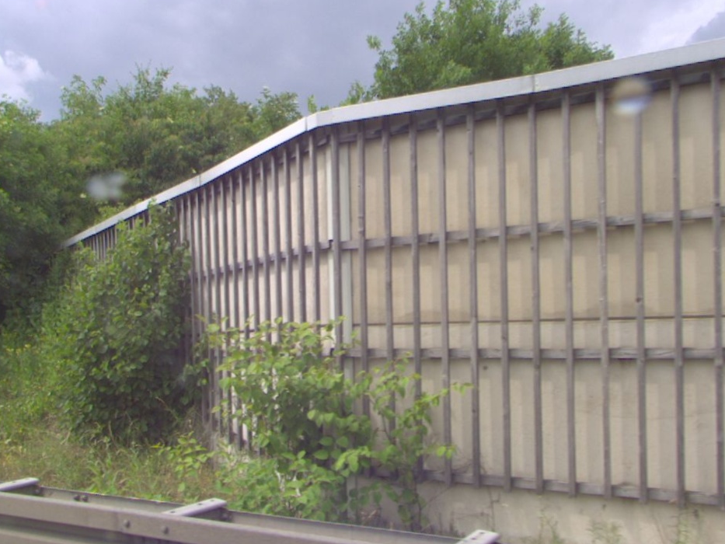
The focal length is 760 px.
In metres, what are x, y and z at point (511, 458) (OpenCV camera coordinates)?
(0.95, 1.15, 4.91)

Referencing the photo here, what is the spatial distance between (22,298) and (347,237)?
867 centimetres

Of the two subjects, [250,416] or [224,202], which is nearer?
[250,416]

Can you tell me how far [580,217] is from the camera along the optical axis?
193 inches

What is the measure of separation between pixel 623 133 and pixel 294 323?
269 centimetres

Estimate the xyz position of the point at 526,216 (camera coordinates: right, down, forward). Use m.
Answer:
(1.04, -0.33, 5.05)

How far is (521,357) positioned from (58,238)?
32.4ft

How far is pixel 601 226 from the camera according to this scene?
187 inches

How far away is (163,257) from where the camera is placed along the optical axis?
769 centimetres

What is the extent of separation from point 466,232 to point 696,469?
6.41ft

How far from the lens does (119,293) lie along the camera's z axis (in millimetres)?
7474

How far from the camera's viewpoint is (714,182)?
4.60 meters

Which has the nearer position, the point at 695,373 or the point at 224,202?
the point at 695,373

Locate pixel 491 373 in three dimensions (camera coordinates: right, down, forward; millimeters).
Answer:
(835, 644, 5049)

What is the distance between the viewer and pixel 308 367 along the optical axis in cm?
529

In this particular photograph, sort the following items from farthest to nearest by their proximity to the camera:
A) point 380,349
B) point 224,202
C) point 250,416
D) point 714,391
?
point 224,202 > point 250,416 > point 380,349 > point 714,391

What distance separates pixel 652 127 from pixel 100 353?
5.42m

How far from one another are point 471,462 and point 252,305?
252cm

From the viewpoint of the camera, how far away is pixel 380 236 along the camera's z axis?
18.0 ft

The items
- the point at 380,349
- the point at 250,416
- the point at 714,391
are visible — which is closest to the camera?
the point at 714,391

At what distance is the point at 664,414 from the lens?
460cm

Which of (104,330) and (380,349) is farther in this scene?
(104,330)

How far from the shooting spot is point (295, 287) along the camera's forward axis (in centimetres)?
610
